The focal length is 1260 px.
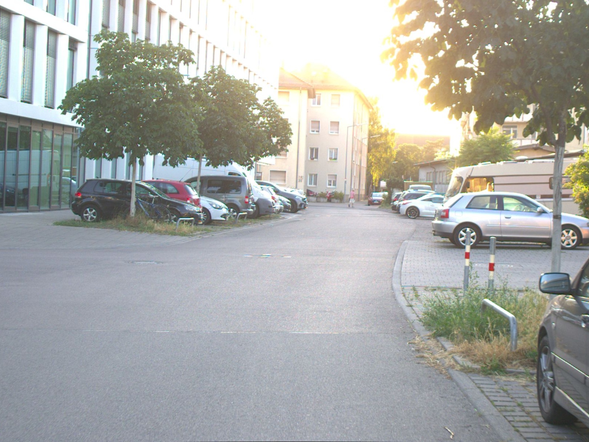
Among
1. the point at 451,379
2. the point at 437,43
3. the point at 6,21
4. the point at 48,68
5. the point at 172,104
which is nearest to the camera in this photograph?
the point at 451,379

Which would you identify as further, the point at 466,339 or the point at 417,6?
the point at 466,339

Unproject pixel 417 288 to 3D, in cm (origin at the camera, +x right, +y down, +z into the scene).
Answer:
(196, 107, 2005)

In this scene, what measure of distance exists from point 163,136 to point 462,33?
26.3m

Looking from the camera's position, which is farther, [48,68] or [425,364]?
[48,68]

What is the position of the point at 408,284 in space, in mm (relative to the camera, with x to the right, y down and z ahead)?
(1884, 1048, 20904)

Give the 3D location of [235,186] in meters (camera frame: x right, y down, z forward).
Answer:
(-2.33, -1.34, 50.05)

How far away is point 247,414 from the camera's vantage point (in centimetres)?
893

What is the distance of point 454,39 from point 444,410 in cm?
359

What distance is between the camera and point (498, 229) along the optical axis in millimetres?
31742

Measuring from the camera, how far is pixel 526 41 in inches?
436

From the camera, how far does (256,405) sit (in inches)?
369

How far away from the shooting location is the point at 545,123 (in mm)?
12174

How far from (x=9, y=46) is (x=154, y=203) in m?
7.07

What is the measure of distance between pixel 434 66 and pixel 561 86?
46.0 inches

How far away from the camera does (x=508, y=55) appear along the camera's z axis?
429 inches

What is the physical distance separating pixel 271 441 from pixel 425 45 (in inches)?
184

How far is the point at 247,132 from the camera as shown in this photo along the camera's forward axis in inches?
1828

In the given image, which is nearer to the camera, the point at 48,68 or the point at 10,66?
the point at 10,66

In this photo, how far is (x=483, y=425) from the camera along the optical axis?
8741 mm

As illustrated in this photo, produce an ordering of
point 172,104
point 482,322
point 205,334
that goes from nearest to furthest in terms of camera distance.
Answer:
point 482,322
point 205,334
point 172,104

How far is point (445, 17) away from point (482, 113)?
41.0 inches

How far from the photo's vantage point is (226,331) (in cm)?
1405
